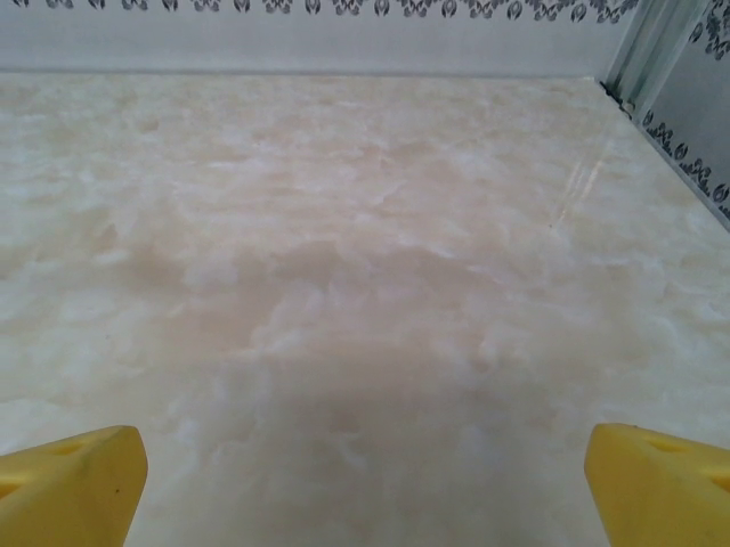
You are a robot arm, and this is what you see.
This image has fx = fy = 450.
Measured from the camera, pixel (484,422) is 18.8 centimeters away.
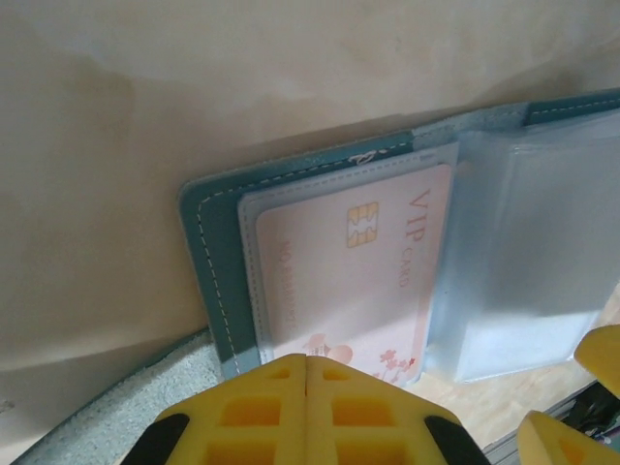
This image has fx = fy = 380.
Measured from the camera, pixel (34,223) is 6.9 centimeters away.
